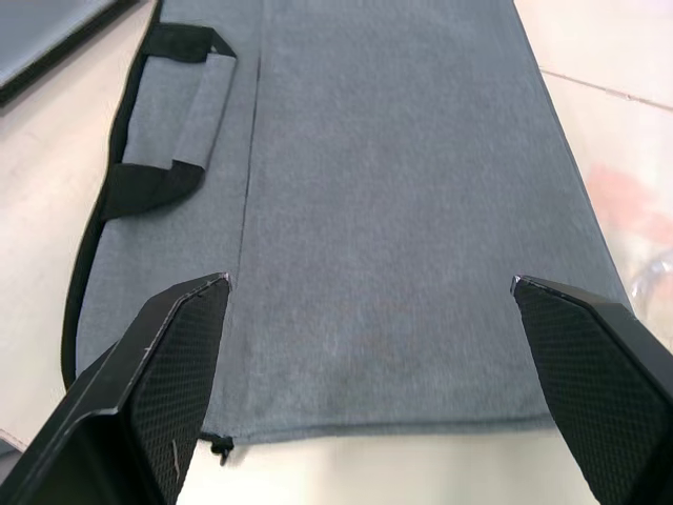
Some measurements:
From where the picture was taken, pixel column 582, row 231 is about two hundred nineteen millimetres away.
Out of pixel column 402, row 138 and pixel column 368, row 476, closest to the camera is pixel column 368, row 476.
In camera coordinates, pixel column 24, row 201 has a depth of two hundred forty-three millimetres.
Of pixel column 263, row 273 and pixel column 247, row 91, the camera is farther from pixel column 247, row 91.
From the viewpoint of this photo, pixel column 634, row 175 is two hundred forty-two millimetres away.
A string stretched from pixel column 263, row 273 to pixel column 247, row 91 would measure one hundred thirty-two millimetres.
